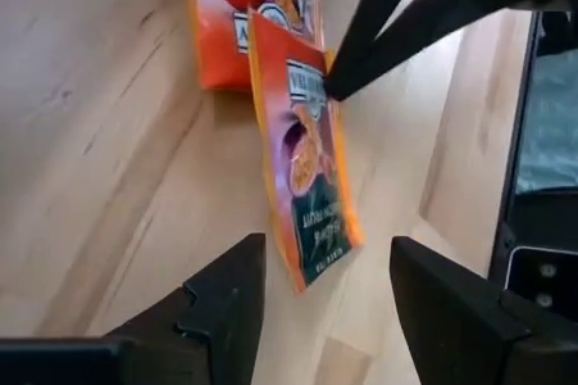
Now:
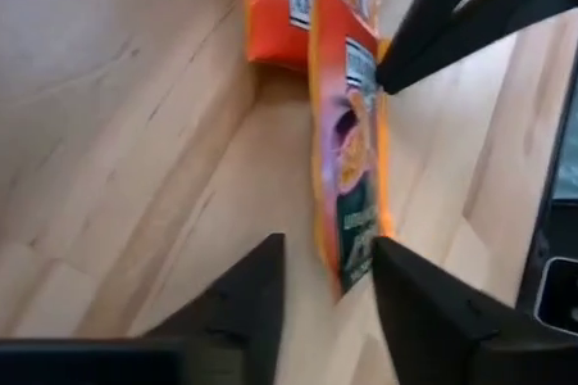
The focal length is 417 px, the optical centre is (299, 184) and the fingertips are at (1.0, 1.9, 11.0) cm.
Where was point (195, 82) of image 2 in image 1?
[128, 114]
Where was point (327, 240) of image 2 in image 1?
[285, 239]
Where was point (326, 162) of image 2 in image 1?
[277, 170]
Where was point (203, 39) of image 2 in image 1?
[134, 74]
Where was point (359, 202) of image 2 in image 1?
[316, 201]
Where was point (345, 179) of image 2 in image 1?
[299, 183]
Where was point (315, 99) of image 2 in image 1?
[261, 117]
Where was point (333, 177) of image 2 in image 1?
[287, 183]
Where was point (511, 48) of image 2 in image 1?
[458, 46]
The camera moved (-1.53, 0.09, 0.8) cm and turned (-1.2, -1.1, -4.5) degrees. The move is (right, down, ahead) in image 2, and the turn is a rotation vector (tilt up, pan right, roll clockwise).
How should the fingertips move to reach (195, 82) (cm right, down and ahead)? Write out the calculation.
In image 1: (128, 114)
Lens distortion: small
With the camera's turn undone = (128, 114) rotated by (1.2, 1.1, 4.5) degrees = (143, 93)
Parallax in x = 143 - 195 = -52 px
Pixels from centre = 143 - 299 = -156 px
Depth = (focal length * move right - pixels from centre * move ahead) / parallax = (417 * (-1.53) - (-156) * 0.8) / (-52) = (-638.01 - (-124.8)) / (-52) = -513.21 / (-52) = 9.9 cm
Right of the camera = (x - centre x) * depth / focal length = (195 - 299) * 9.9 / 417 = -2.5 cm
Down from the camera = (y - centre y) * depth / focal length = (82 - 184) * 9.9 / 417 = -2.4 cm
From the fingertips = (right, down, depth) - fingertips = (-2.5, -2.4, 9.9) - (1.0, 1.9, 11.0) = (-3.5, -4.3, -1.1) cm
Would the fingertips close on that exact spot? no
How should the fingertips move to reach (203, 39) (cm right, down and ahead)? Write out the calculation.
In image 1: (134, 74)
Lens distortion: small
With the camera's turn undone = (134, 74) rotated by (1.2, 1.1, 4.5) degrees = (152, 53)
Parallax in x = 152 - 203 = -51 px
Pixels from centre = 152 - 299 = -147 px
Depth = (focal length * move right - pixels from centre * move ahead) / parallax = (417 * (-1.53) - (-147) * 0.8) / (-51) = (-638.01 - (-117.6)) / (-51) = -520.41 / (-51) = 10.2 cm
Right of the camera = (x - centre x) * depth / focal length = (203 - 299) * 10.2 / 417 = -2.3 cm
Down from the camera = (y - centre y) * depth / focal length = (39 - 184) * 10.2 / 417 = -3.5 cm
From the fingertips = (right, down, depth) - fingertips = (-2.3, -3.5, 10.2) - (1.0, 1.9, 11.0) = (-3.3, -5.4, -0.8) cm
Would the fingertips close on that exact spot? no
